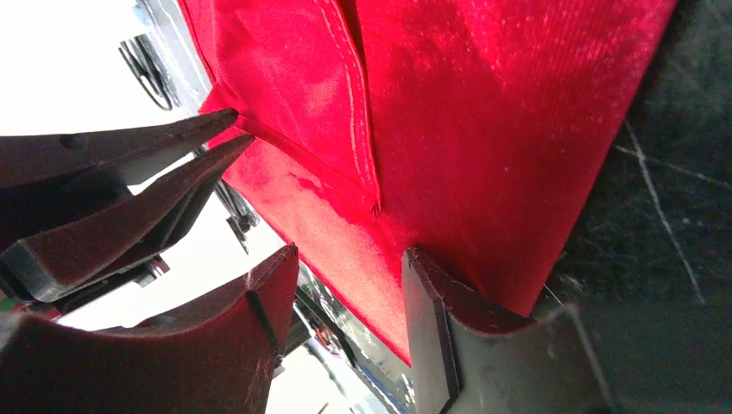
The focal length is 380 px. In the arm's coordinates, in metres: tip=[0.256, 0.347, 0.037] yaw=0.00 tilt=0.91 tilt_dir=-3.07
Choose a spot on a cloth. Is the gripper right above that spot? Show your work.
Cloth: at (433, 109)
Where the gripper would land: (383, 230)
Offset right in the picture ≈ 0.013 m
Offset up in the picture ≈ 0.069 m
Picture right, in the arm's axes = (cos(yaw), sin(yaw)) = (cos(0.00), sin(0.00)) = (1.000, 0.000)
Picture up, in the arm's axes = (-sin(yaw), cos(yaw)) = (0.000, 1.000)
Move = offset right × picture right + offset up × picture up = 0.013 × (1.000, 0.000) + 0.069 × (0.000, 1.000) = (0.013, 0.069) m
Goal = tip + move = (0.256, 0.347) + (0.013, 0.069) = (0.269, 0.416) m
Distance to move = √(0.013² + 0.069²) = 0.070 m
Lined up (within 0.02 m)? 0.070 ≥ 0.02, so no
